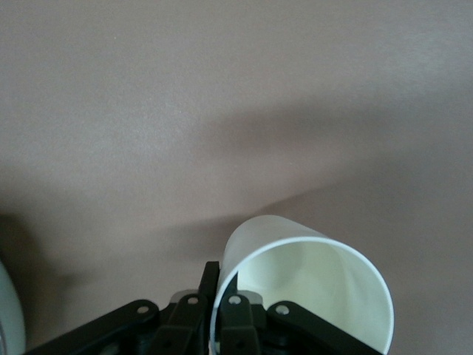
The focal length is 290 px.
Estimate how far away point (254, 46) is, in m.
0.202
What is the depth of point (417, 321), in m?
0.242
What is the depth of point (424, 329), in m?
0.243
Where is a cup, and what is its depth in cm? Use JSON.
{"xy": [283, 260], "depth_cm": 21.2}
